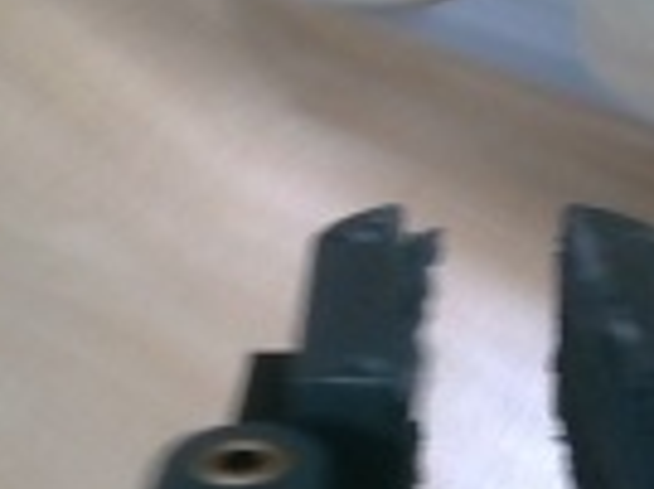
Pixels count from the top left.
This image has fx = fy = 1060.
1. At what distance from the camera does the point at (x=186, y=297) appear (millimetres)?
209
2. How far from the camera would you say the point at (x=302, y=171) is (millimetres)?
218
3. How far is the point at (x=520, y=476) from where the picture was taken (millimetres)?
172
